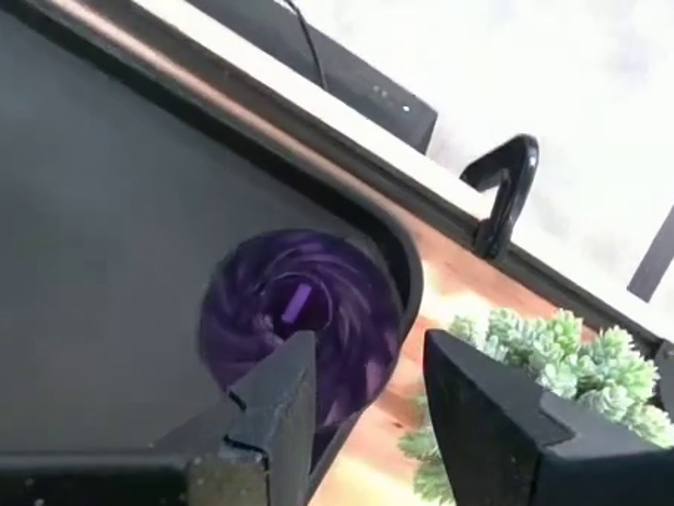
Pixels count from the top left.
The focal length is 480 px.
If the image is cropped to the columns between its right edge and the purple cup's center, is the plant's center inside the crop? Yes
Camera's-eye view: which sideways move, left or right, would risk hitting the plant? Right
Trimming the picture strip by strip from its top, does the plant survive longer than the purple cup? Yes
